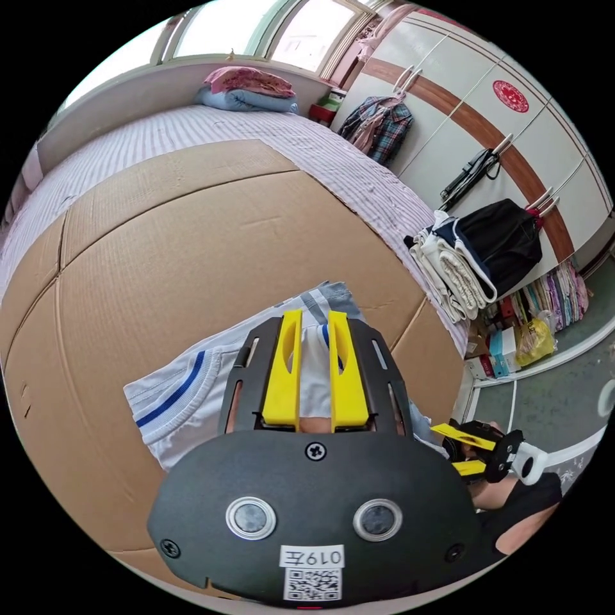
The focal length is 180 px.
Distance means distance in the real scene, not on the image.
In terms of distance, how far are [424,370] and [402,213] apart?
2.327ft

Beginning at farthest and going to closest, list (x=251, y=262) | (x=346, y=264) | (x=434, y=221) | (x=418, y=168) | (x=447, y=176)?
(x=418, y=168) > (x=447, y=176) > (x=434, y=221) > (x=346, y=264) > (x=251, y=262)

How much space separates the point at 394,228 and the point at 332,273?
446mm

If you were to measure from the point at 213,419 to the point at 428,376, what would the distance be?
44.9 cm

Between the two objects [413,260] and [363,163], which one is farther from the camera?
[363,163]

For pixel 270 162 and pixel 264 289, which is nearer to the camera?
pixel 264 289

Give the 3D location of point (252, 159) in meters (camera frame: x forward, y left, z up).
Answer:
(0.455, 0.193, 0.515)

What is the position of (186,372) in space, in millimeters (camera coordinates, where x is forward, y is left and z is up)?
(198, 164, -79)

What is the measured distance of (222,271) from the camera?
0.940 ft

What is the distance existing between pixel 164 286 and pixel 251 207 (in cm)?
26.1

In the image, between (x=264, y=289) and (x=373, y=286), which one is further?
(x=373, y=286)

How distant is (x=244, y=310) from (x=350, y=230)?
0.352 m

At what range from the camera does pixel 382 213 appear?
62.4 centimetres

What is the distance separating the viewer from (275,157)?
1.642ft

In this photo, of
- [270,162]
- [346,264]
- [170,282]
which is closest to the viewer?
[170,282]

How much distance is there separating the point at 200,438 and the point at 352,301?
33.1 cm

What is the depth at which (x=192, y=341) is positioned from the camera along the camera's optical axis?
9.02 inches

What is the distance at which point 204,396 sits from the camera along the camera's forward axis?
0.197 metres

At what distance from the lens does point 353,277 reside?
385 millimetres

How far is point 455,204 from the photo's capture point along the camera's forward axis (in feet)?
4.078

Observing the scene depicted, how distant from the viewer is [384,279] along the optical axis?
1.376 feet

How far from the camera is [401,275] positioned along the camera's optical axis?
0.455m

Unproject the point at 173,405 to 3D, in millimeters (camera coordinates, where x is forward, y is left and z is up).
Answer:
(175, 179, -120)
